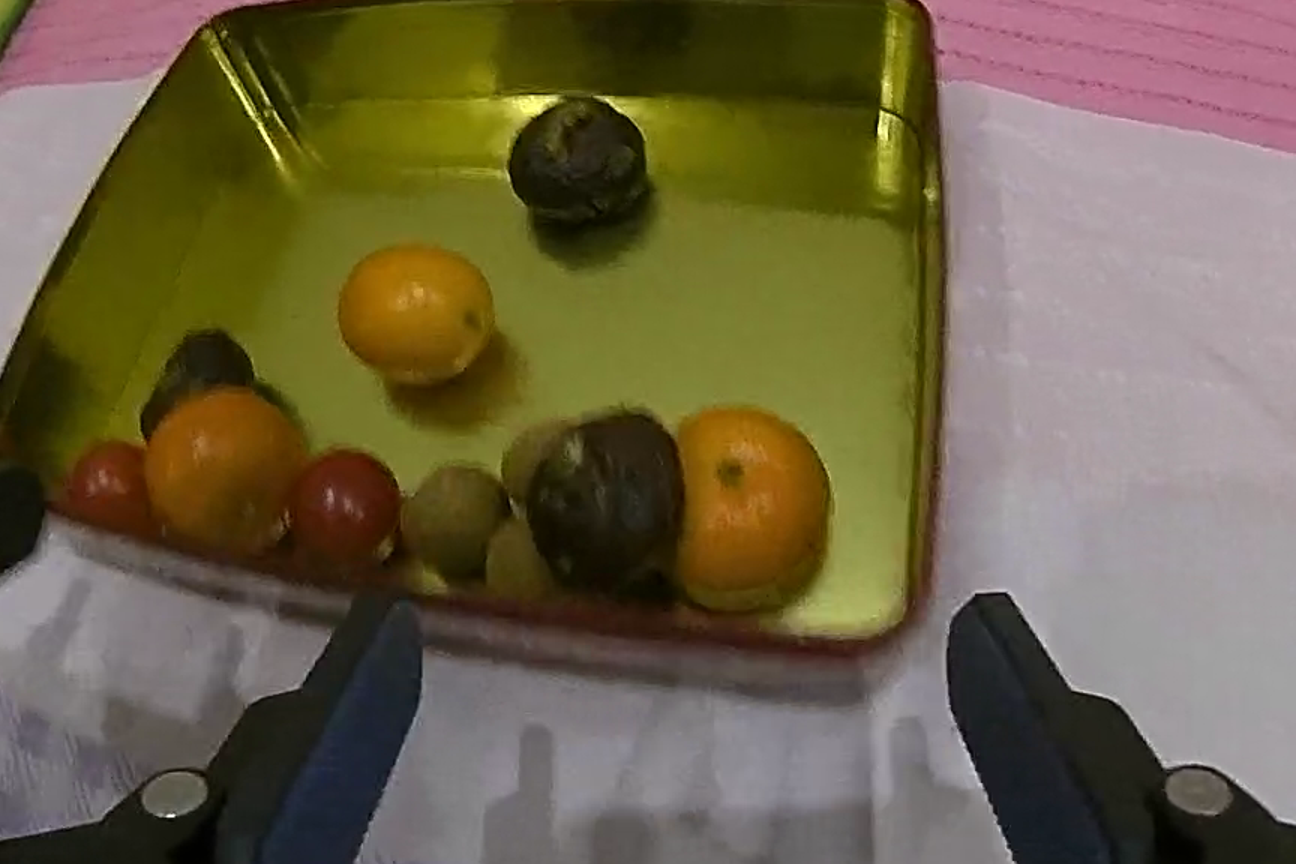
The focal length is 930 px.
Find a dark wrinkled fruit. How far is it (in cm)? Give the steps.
Location: (575, 164)
Edge pixels: (508, 167), (646, 153)
Size in pixels = sqrt((646 - 508)**2 + (167 - 153)**2) = 139 px
True size ~ 3.9 cm
Distance = focal length * true size / size in pixels = 930 * 3.9 / 139 = 26.1 cm
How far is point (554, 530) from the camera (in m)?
0.175
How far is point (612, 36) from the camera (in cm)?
26.5
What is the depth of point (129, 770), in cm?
19.4
